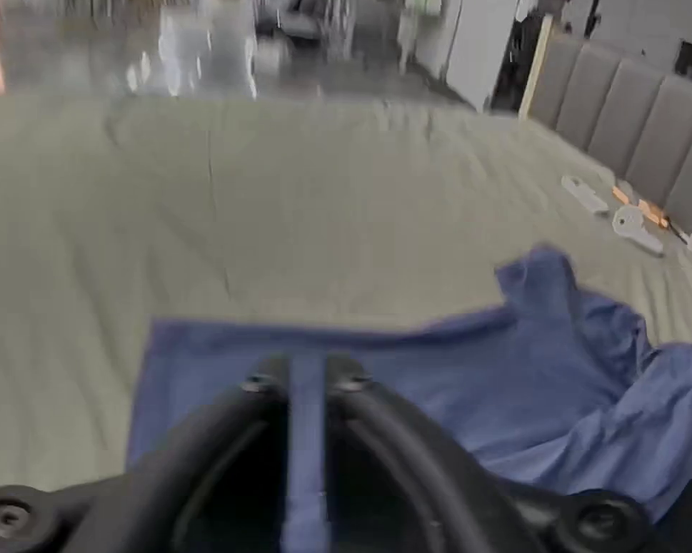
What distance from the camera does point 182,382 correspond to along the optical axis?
0.320 meters

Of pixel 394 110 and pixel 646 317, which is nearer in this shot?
pixel 646 317

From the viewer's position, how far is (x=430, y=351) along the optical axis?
0.412 m

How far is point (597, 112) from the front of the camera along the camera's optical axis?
100.6 cm

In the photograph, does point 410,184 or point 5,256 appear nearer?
point 5,256

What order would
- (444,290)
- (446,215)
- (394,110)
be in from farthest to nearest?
(394,110) > (446,215) > (444,290)

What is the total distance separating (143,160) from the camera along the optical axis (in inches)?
22.83

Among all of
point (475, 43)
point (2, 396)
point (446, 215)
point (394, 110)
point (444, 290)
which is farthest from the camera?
point (475, 43)

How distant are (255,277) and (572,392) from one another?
37.0cm

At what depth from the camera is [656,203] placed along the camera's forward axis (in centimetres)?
88.5

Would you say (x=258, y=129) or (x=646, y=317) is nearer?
(x=646, y=317)

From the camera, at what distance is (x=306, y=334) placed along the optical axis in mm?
395

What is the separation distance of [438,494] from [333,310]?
37.4cm

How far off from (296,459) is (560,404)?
26.4 cm

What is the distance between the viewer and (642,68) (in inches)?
32.71

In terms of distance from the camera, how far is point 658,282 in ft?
2.079

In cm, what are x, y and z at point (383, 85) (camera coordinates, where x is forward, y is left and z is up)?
(310.4, -34.0, 156.1)

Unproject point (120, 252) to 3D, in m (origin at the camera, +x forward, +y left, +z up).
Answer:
(0.418, 0.256, 0.018)

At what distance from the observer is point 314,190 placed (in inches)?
24.45

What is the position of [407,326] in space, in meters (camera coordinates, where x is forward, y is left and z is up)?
(0.445, -0.067, -0.056)

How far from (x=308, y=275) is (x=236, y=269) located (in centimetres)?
8.3

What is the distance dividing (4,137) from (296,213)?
1.869ft

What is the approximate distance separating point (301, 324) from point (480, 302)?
230 mm
